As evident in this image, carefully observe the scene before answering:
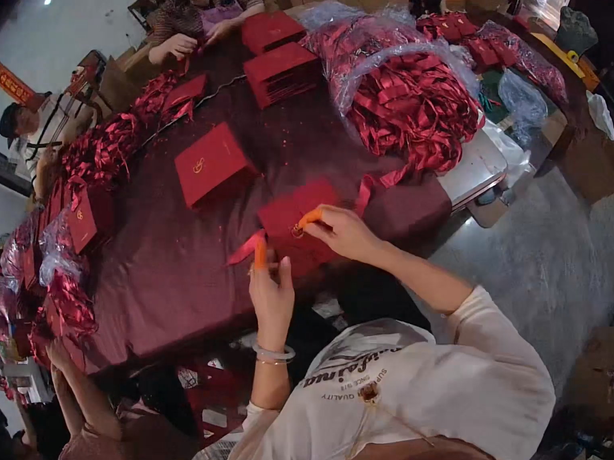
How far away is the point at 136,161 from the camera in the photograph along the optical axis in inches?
22.31

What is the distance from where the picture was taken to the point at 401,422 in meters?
0.167

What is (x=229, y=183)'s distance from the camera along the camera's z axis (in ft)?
1.586

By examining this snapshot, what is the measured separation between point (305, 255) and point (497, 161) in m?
0.464

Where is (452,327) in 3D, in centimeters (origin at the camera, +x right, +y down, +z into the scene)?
(23.8, 15.8, 32.8)

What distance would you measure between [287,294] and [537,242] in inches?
62.88

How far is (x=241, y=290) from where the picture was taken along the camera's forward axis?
0.419 metres

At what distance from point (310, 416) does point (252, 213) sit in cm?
35.1

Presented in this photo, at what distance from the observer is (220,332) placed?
4.323 feet

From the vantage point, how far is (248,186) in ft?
1.557

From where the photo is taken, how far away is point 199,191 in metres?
0.439

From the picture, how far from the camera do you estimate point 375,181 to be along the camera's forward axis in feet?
1.428

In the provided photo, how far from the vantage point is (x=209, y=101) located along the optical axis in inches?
22.92

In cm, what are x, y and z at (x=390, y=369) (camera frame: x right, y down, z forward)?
(10.0, 16.8, 25.0)

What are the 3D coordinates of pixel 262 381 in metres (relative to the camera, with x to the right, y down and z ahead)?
(-0.072, 0.239, 0.331)
